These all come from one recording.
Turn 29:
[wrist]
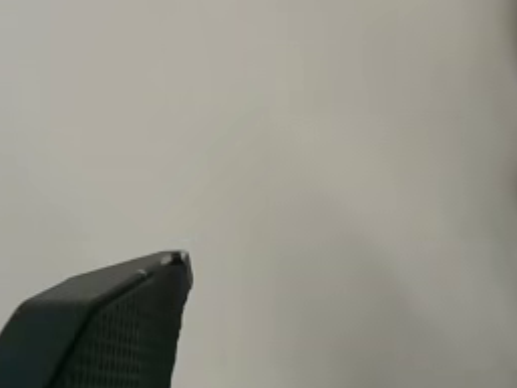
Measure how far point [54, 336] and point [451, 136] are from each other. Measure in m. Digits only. 0.144
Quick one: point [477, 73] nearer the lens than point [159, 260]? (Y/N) N
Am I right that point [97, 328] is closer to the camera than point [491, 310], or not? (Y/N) Y
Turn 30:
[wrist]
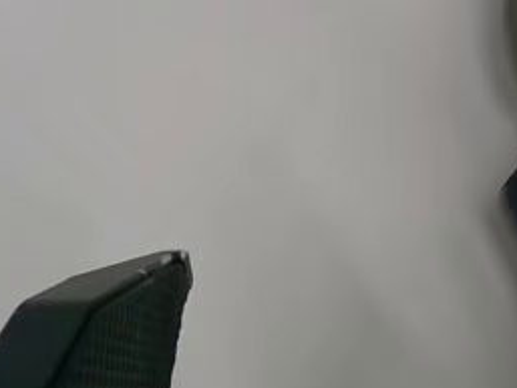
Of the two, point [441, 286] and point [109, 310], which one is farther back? point [441, 286]
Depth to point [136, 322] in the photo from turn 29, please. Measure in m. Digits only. 0.086
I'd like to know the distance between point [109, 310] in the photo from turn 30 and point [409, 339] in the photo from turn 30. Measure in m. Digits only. 0.097
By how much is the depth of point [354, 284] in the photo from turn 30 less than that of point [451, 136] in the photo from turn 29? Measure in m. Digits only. 0.027
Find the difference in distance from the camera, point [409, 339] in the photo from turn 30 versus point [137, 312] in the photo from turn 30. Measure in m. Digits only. 0.076
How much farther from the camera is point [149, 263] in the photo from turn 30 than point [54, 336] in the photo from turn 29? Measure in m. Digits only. 0.023
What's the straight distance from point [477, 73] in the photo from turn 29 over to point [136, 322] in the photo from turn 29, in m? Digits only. 0.144
